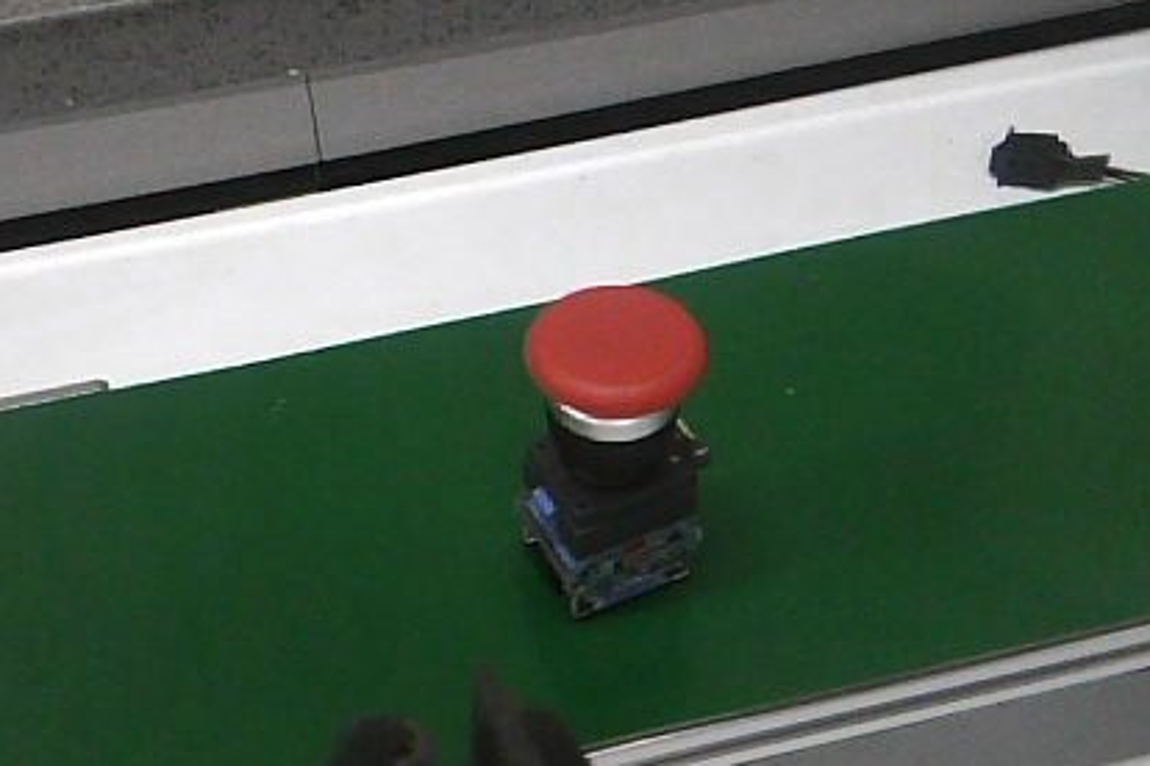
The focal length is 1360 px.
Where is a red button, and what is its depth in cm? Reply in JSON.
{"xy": [612, 351], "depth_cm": 28.2}
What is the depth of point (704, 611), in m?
0.330
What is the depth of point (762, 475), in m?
0.357
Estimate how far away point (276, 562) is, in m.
0.351
